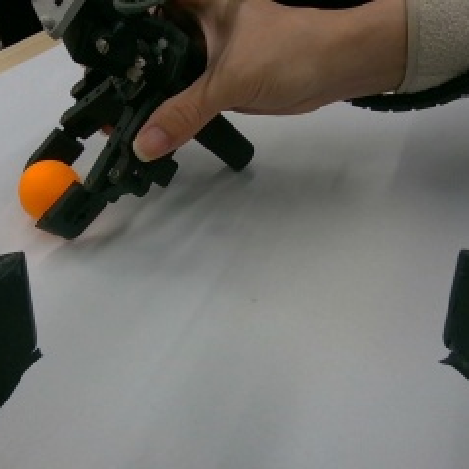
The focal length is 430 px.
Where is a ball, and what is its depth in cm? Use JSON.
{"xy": [47, 184], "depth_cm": 26.0}
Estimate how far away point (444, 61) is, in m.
0.22
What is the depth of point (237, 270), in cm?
25.7
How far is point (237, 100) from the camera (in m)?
0.22
